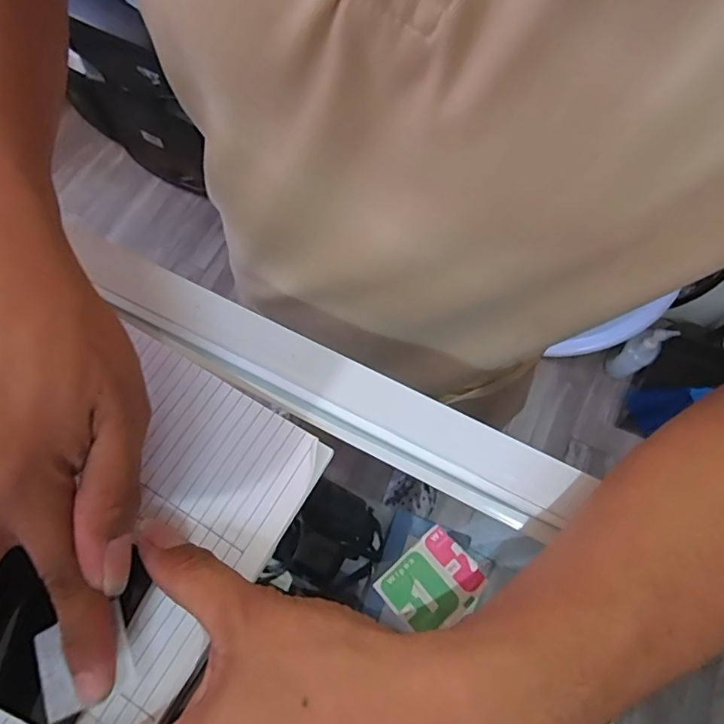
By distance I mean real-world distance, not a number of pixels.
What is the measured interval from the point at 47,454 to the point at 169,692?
10.9 centimetres

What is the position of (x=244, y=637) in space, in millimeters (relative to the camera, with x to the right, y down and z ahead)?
(-42, 98, 193)

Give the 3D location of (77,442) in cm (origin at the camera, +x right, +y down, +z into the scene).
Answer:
(-10.4, 2.9, 19.7)

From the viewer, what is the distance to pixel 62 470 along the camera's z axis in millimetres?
194

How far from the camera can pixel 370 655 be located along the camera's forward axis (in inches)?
7.01

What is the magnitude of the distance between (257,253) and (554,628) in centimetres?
24.7

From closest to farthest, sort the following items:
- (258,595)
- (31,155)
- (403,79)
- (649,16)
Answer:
(649,16), (403,79), (258,595), (31,155)

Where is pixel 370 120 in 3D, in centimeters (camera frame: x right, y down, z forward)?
(0.3, -8.6, 19.1)

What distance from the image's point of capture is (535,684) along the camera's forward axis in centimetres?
16.9

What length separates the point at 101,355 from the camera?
208 mm

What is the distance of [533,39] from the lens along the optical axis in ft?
0.49

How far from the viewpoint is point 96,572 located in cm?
20.1

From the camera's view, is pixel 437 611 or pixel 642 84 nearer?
pixel 642 84

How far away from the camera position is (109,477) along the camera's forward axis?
201 millimetres

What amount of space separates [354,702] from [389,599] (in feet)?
0.23

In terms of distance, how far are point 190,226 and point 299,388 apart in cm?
136.5

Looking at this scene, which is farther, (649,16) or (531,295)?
(531,295)

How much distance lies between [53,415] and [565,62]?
20.0 cm

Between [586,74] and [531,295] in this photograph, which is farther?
[531,295]

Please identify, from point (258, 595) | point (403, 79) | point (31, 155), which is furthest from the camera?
point (31, 155)

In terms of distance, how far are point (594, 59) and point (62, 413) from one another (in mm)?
204

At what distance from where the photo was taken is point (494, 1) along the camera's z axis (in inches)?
5.74

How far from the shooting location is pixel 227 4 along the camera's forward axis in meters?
0.18
